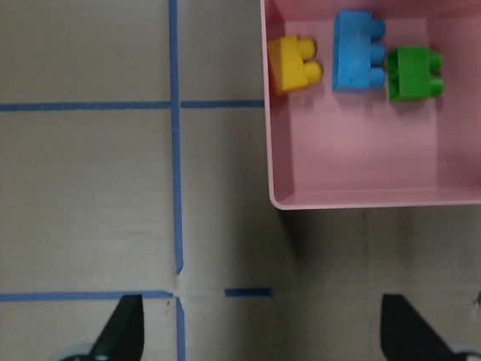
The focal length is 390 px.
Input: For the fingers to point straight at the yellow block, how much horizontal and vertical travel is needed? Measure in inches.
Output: Approximately 2.2 inches to the right and 4.9 inches up.
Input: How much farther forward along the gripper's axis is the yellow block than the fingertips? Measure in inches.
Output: Something like 12.4 inches.
